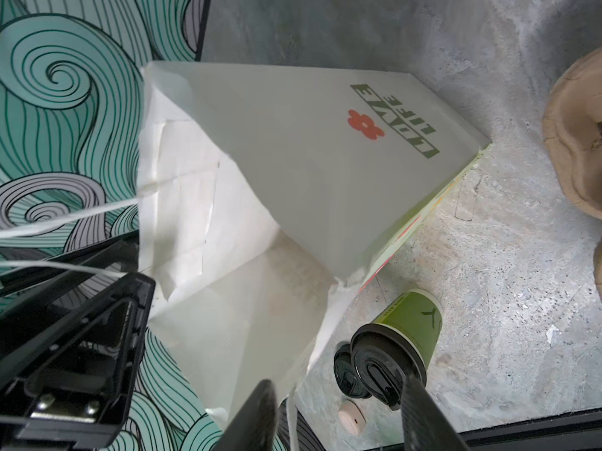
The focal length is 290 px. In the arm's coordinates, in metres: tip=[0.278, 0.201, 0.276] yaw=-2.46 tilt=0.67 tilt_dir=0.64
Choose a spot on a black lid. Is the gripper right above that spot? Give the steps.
Black lid: at (387, 361)
Where the gripper would land: (503, 188)
Offset right in the picture ≈ -0.050 m
Offset up in the picture ≈ -0.150 m
Picture right, in the arm's axes = (cos(yaw), sin(yaw)) = (cos(-2.46), sin(-2.46)) = (-0.777, -0.630)
Picture up, in the arm's axes = (-sin(yaw), cos(yaw)) = (0.630, -0.777)
Move = offset right × picture right + offset up × picture up = -0.050 × (-0.777, -0.630) + (-0.150) × (0.630, -0.777) = (-0.056, 0.148) m
Goal = tip + move = (0.278, 0.201) + (-0.056, 0.148) = (0.222, 0.349) m
Length of the move = √((-0.056)² + 0.148²) = 0.158 m
Lined up (within 0.02 m)? 0.158 ≥ 0.02, so no
